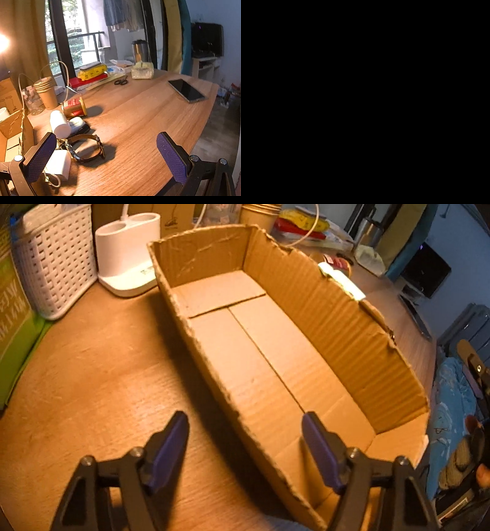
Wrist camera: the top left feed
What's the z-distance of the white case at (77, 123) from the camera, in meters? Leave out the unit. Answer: 0.280
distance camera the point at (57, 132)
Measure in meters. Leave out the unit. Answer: 0.224
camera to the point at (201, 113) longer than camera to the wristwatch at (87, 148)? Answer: Yes.
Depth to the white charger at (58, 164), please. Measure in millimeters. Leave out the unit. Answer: 164
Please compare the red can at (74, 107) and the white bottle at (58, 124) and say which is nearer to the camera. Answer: white bottle
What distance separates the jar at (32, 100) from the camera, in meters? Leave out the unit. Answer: 0.348
